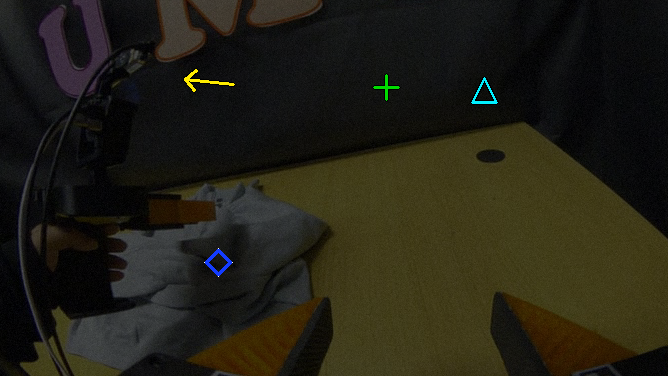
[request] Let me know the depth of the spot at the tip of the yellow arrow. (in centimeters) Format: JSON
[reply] {"value_cm": 64.1}
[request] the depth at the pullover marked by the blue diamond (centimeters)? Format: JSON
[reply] {"value_cm": 39.2}
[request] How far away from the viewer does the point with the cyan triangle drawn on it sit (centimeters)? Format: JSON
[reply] {"value_cm": 61.1}
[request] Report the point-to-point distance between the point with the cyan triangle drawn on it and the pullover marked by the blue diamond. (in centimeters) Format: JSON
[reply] {"value_cm": 62.6}
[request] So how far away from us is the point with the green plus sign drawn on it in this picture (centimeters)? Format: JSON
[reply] {"value_cm": 63.2}
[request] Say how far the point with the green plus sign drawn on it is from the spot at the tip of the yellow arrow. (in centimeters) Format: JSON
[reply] {"value_cm": 45.6}
